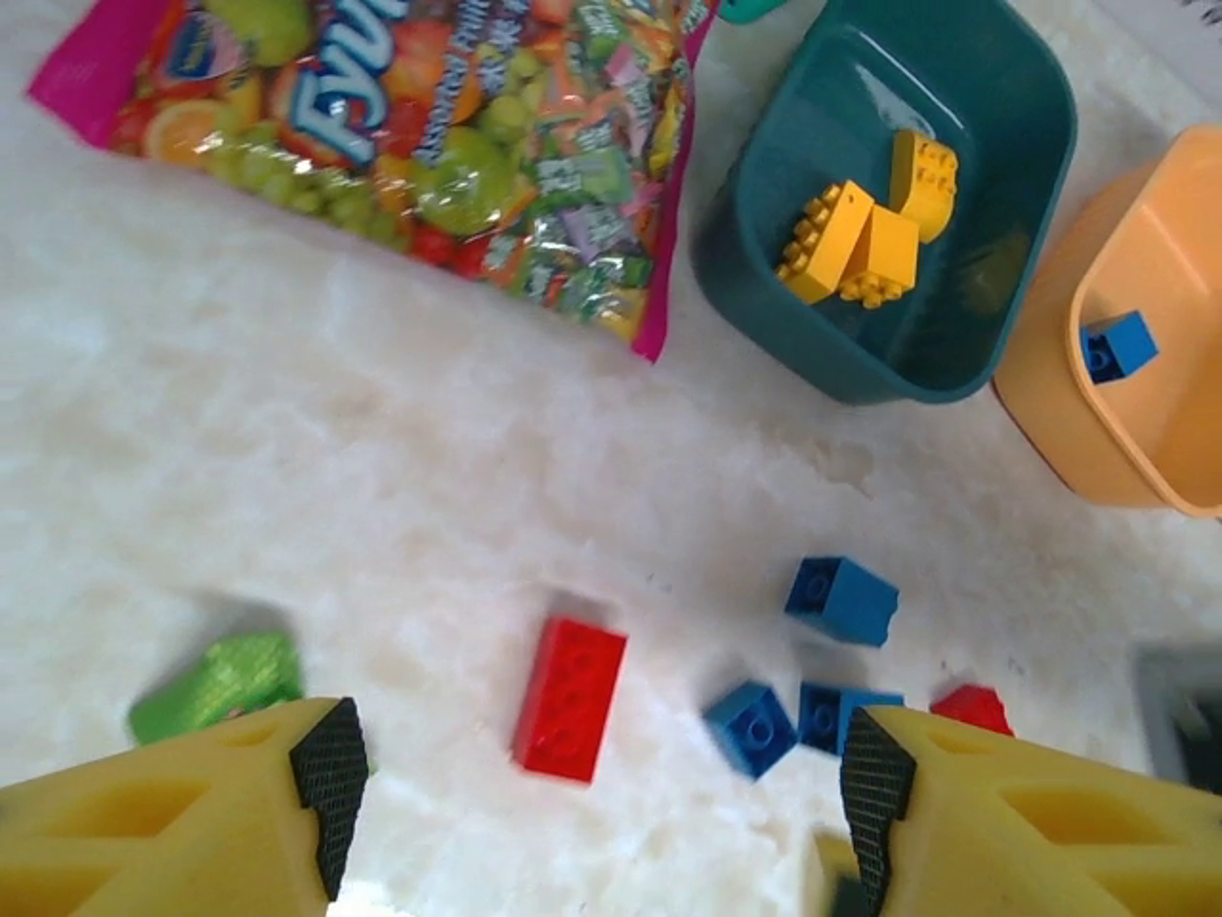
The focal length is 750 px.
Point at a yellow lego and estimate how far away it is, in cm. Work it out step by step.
Pixel: (923, 163)
Opposite edges: (920, 227), (927, 136)
Span in the image = sqrt((927 - 920)**2 + (227 - 136)**2) = 91 px
Physical span ~ 5.3 cm
Depth = focal length * physical span / span in the image = 750 * 5.3 / 91 = 43.7 cm
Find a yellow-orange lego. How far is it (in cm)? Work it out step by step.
Pixel: (881, 272)
Opposite edges: (866, 305), (906, 218)
Span in the image = sqrt((906 - 866)**2 + (305 - 218)**2) = 96 px
Physical span ~ 4.9 cm
Depth = focal length * physical span / span in the image = 750 * 4.9 / 96 = 38.3 cm
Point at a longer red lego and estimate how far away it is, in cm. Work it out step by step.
Pixel: (562, 721)
Opposite edges: (549, 773), (587, 625)
Span in the image = sqrt((587 - 549)**2 + (773 - 625)**2) = 153 px
Physical span ~ 6.2 cm
Depth = focal length * physical span / span in the image = 750 * 6.2 / 153 = 30.4 cm
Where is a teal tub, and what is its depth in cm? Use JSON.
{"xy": [961, 71], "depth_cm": 44.4}
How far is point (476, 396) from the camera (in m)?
0.339
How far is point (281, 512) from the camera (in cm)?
30.3
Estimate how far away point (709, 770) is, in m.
0.356
